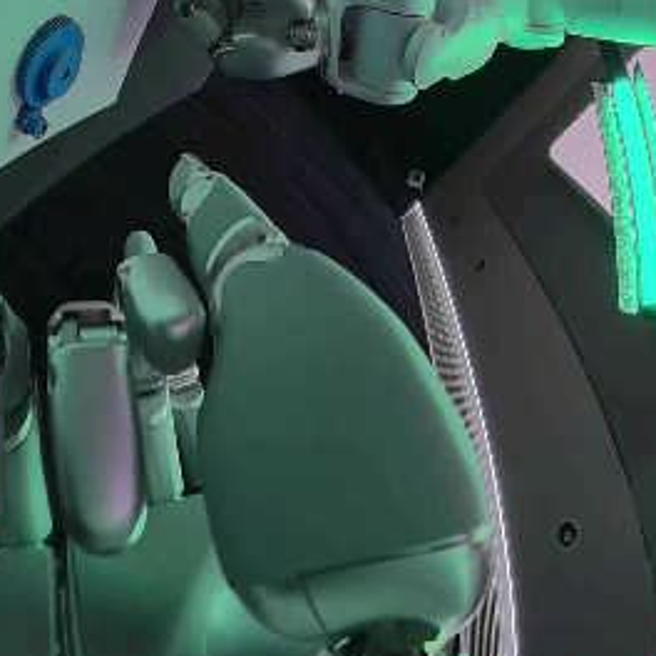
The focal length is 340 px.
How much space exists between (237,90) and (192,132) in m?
0.624

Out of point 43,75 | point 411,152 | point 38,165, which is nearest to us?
point 43,75

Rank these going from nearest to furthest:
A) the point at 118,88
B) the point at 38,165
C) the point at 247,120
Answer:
the point at 38,165 < the point at 118,88 < the point at 247,120

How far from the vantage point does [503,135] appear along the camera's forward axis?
8.220 feet

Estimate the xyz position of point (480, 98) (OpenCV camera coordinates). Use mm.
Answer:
(1405, -1516, 2557)

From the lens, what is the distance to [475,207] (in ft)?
7.896

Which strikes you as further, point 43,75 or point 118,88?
point 118,88

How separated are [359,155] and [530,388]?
7.282 feet

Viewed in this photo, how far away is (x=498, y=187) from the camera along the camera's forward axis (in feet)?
7.630

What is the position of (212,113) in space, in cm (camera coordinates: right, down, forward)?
(-48.8, -77.9, 131.4)

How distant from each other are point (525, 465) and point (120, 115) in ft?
5.892

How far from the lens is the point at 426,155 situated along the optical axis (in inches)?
117.62

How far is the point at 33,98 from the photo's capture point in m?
0.145

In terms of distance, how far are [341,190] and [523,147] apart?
1492mm

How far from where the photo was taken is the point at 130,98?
350 mm

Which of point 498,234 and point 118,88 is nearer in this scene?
point 118,88

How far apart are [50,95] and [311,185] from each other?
177.4 centimetres

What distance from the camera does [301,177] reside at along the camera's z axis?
1.782 metres

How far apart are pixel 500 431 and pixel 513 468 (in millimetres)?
169

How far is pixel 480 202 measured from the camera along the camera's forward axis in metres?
2.393

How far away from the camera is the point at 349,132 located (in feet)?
9.596

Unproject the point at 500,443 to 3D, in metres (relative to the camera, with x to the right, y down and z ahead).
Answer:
(0.873, 0.456, 1.579)

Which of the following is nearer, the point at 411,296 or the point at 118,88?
the point at 118,88
